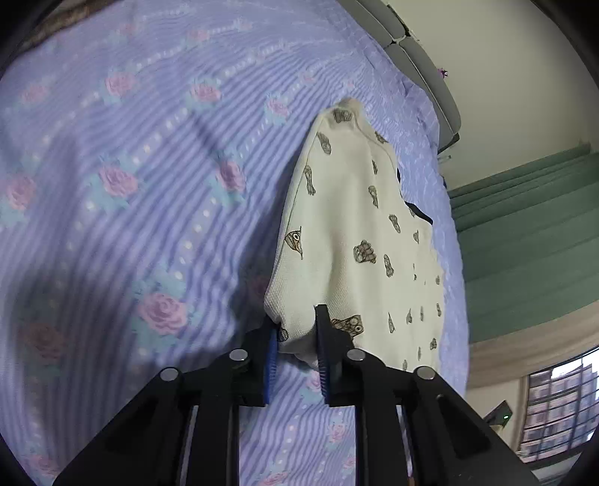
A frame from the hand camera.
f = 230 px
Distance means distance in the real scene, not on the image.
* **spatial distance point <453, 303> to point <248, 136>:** 21.1 in
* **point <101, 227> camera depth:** 2.6 in
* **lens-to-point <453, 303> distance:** 17.1 in
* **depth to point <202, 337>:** 3.4 in
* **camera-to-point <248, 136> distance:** 4.8 in
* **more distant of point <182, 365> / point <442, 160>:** point <442, 160>
